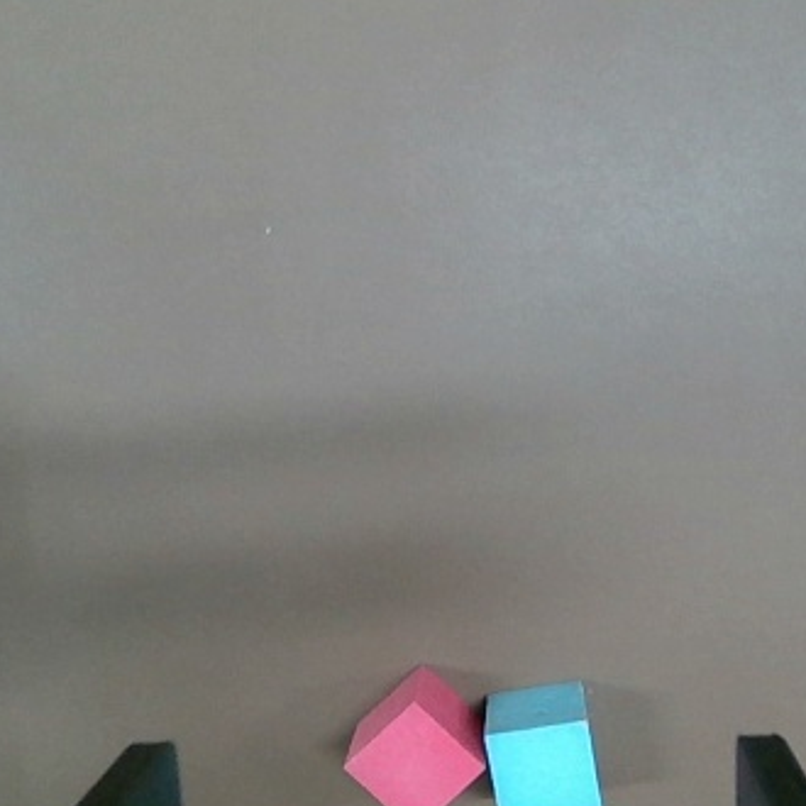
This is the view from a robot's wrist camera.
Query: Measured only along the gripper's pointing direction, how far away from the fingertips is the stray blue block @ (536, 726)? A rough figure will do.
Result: About 0.38 meters
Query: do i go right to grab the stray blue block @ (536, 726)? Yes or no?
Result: Yes
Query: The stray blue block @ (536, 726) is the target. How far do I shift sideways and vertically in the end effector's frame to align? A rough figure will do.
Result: 0.02 meters to the right, then 0.17 meters down
